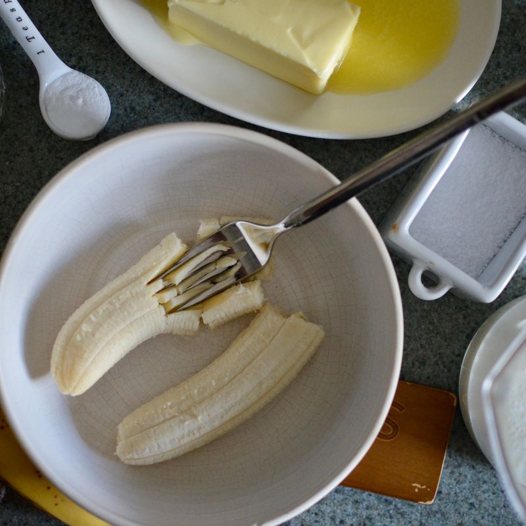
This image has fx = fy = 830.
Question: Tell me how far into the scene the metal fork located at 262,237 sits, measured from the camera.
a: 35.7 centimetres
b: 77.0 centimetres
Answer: a

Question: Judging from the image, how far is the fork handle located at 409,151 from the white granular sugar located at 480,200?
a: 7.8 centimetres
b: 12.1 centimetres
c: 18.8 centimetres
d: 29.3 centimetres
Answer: a

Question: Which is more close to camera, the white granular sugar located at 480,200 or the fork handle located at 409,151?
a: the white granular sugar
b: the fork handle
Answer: b

